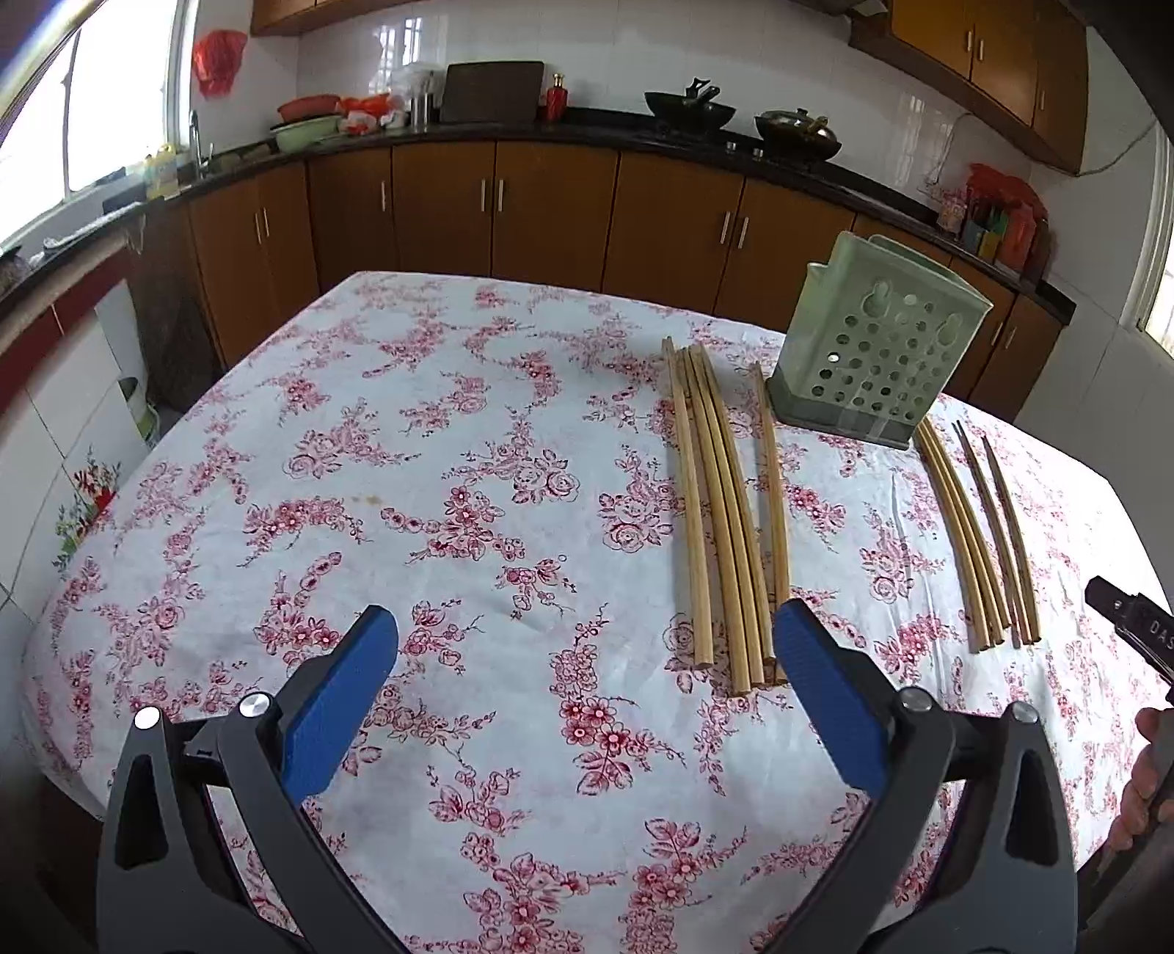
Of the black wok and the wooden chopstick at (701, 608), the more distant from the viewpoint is the black wok.
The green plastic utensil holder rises 5.3 inches from the work surface.
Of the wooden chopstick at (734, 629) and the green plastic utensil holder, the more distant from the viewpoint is the green plastic utensil holder.
